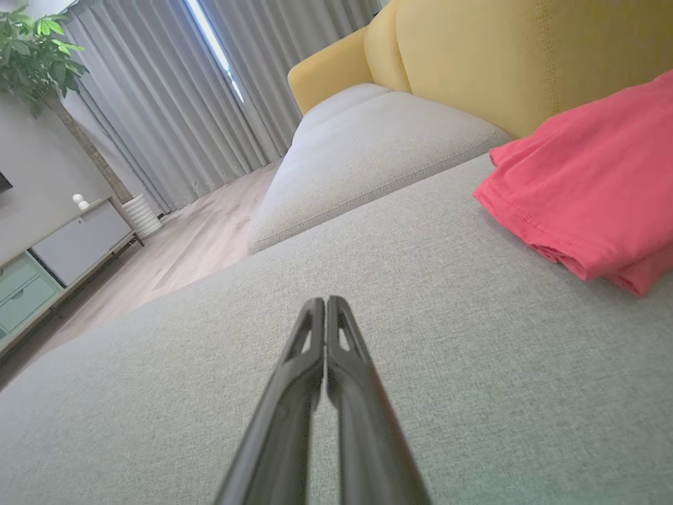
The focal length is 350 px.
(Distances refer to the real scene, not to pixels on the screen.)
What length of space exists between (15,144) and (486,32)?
3319 mm

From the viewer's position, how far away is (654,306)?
0.575 feet

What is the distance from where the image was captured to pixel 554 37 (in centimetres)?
52.8

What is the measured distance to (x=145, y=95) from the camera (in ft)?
11.179

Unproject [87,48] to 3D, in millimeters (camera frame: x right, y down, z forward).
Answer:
(-2332, -1918, 3213)

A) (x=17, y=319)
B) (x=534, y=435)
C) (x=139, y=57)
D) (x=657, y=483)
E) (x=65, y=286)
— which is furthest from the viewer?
(x=139, y=57)

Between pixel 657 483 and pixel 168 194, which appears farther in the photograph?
pixel 168 194

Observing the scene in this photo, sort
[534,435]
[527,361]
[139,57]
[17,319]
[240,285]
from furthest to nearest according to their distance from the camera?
[139,57] → [17,319] → [240,285] → [527,361] → [534,435]

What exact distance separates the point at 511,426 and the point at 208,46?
3.875m

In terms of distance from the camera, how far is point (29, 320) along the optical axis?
71.16 inches

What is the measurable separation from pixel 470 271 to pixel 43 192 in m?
3.373

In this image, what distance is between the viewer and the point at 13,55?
2422 millimetres

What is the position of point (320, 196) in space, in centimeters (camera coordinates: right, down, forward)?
(-3.3, -11.0, 69.3)

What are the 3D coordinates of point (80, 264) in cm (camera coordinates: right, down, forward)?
(-174.2, 7.6, 226.6)

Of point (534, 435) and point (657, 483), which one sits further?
point (534, 435)

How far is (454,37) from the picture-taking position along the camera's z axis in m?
0.812

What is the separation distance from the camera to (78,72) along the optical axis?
270.7 cm

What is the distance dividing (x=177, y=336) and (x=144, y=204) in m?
3.301

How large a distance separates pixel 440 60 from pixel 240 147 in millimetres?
3014

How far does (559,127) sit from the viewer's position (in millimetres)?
276

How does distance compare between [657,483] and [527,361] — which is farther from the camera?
[527,361]

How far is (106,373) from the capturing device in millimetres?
360

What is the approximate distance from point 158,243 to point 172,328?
8.900ft
